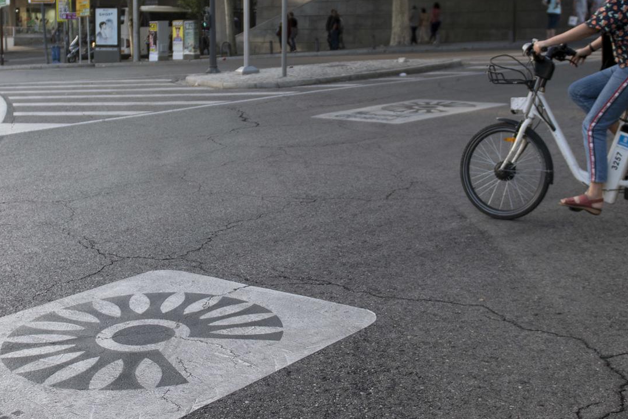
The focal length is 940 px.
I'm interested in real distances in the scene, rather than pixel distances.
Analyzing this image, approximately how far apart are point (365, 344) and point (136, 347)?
101cm

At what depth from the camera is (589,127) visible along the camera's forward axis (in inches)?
245

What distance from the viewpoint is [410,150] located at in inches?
391

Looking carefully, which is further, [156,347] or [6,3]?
[6,3]

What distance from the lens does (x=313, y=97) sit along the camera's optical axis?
16.2m

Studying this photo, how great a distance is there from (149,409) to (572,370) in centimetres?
172

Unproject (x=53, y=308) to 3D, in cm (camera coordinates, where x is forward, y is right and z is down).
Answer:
(473, -132, 51)

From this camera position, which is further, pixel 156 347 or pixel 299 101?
pixel 299 101

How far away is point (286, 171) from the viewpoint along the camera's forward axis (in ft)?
28.9

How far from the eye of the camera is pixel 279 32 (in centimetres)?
4734

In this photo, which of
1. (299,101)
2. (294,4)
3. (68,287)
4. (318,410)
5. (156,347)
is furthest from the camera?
(294,4)

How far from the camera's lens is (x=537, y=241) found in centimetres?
616

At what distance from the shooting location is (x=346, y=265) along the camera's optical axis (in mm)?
5540

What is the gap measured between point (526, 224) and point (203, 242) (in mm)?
2239

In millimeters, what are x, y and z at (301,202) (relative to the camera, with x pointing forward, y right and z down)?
(7369, -103, -56)

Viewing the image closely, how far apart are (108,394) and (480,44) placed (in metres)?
34.6

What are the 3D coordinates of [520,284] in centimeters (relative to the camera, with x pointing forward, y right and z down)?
(519, 110, 40)

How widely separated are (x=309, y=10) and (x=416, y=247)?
42.8 m

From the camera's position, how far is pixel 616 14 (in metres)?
5.96

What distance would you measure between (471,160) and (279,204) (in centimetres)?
150

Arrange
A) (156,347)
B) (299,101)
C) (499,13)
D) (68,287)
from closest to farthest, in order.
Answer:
(156,347) → (68,287) → (299,101) → (499,13)

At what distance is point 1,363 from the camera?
13.0 ft

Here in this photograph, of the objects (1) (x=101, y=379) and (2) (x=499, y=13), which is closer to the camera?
(1) (x=101, y=379)
